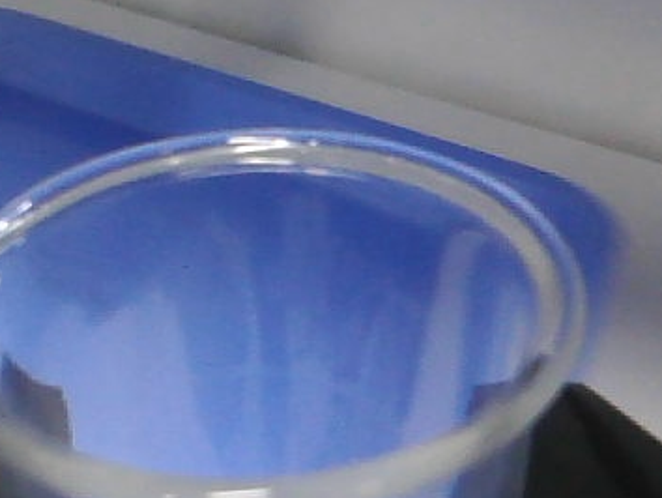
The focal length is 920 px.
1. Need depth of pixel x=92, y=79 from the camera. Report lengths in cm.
Roughly 43.6 cm from the viewpoint.
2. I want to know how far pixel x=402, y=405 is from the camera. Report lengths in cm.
It's about 28.2 cm away.
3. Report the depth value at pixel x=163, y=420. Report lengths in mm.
Roughly 144 mm.
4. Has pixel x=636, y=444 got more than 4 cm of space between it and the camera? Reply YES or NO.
YES
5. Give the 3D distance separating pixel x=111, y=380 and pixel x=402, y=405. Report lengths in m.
Around 0.162 m, point to point.
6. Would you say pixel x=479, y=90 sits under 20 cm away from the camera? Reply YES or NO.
NO
